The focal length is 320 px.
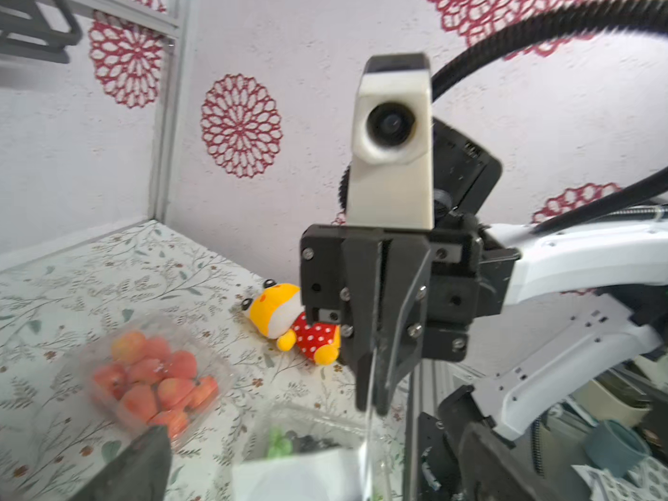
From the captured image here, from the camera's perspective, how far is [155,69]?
0.671m

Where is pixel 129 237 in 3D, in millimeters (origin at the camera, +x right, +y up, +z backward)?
(-451, 27, -690)

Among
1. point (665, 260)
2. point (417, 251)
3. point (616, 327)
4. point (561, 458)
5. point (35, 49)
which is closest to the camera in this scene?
point (417, 251)

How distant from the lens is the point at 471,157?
22.7cm

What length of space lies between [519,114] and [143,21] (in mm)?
690

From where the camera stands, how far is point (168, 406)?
1.216 ft

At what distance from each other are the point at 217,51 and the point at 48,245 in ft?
1.622

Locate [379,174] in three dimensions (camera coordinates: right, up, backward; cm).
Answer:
(2.3, 3.6, -16.5)

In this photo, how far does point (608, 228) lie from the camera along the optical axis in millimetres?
294

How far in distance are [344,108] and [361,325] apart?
23.28 inches

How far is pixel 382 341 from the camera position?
12.7 cm

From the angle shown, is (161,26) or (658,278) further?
(161,26)

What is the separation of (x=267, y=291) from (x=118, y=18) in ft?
1.675

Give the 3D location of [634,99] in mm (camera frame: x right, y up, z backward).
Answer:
(465, 217, -516)

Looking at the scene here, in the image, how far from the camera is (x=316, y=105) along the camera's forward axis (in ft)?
2.166

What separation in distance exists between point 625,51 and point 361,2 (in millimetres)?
420

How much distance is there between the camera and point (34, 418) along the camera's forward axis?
0.353 metres

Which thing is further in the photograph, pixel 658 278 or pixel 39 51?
pixel 39 51

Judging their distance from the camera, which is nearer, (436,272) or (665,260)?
(436,272)

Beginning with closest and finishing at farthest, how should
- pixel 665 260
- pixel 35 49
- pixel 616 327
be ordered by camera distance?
pixel 665 260 → pixel 616 327 → pixel 35 49

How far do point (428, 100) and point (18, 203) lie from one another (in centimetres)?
68.4

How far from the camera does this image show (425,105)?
142mm

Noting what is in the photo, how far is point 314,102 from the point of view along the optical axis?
659 millimetres
